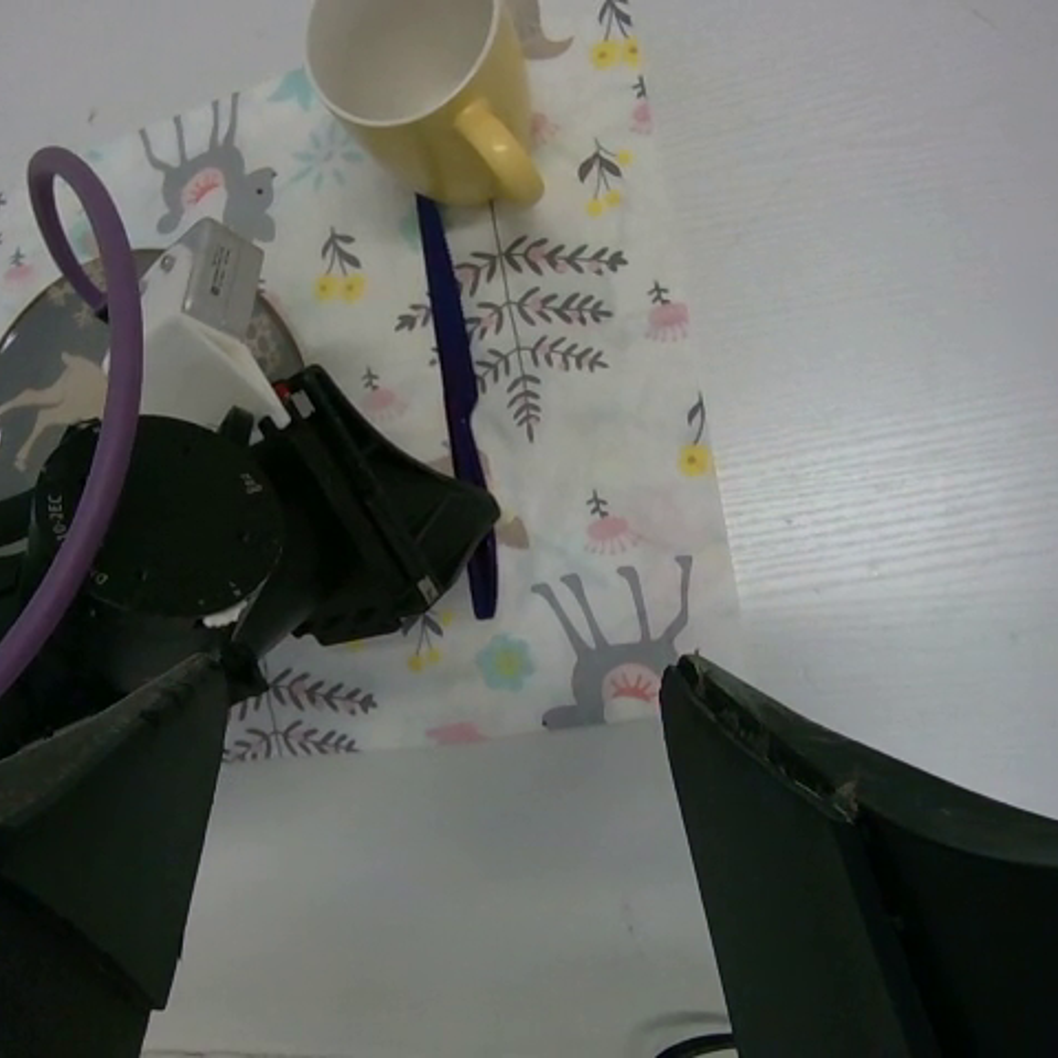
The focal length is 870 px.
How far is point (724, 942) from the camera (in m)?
0.117
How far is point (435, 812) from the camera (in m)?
0.405
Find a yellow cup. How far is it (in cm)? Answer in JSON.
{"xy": [422, 78], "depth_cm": 38.5}
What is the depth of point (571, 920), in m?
0.385
